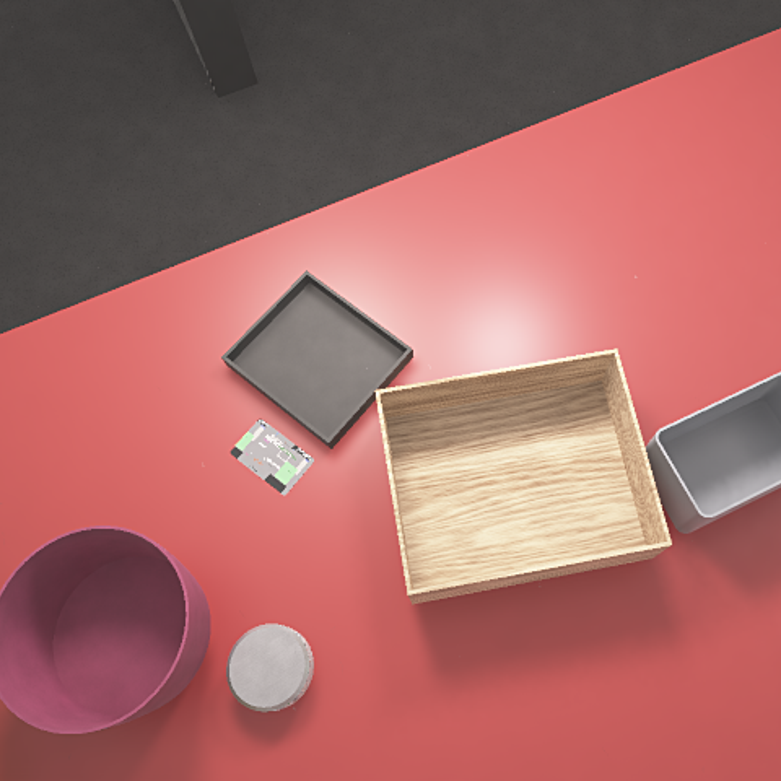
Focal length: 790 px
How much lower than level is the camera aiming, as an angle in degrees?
Around 69 deg
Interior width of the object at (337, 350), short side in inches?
Around 6in
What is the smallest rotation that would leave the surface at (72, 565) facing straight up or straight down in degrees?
Around 83 deg
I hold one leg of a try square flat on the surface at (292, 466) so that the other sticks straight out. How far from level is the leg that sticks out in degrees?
Around 90 deg
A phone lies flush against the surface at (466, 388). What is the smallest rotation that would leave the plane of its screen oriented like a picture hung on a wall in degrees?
Around 0 deg
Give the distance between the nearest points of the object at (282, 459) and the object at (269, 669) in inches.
Around 6in
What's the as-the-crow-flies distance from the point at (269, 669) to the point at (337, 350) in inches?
Around 15in
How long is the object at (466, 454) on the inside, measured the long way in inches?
Around 10in
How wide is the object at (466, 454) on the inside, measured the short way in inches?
Around 8in
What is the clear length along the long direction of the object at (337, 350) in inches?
Around 6in
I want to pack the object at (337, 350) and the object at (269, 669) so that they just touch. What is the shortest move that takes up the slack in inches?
Around 8in
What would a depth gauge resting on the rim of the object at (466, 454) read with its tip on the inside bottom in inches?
Around 3in
